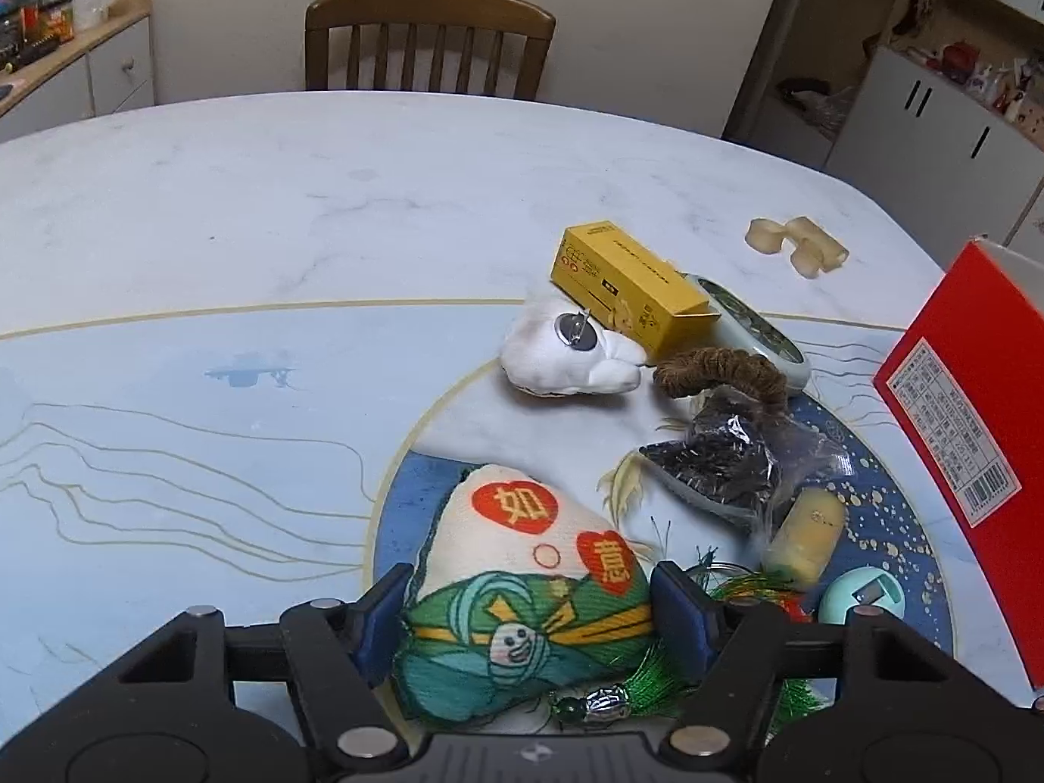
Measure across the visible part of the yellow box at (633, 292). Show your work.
Actual span ≈ 7.9 cm
Opposite edges: (562, 240), (696, 339)
Span in pixels = √((696 - 562)² + (339 - 240)²) = 167 px
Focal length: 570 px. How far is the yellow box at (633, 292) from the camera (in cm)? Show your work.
Depth = focal length · actual span / span in pixels = 570 · 7.9 / 167 = 27.0 cm
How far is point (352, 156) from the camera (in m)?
0.336
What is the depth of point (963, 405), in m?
0.234
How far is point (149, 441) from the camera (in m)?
0.178
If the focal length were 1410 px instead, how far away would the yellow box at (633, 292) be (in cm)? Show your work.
Depth = focal length · actual span / span in pixels = 1410 · 7.9 / 167 = 66.7 cm
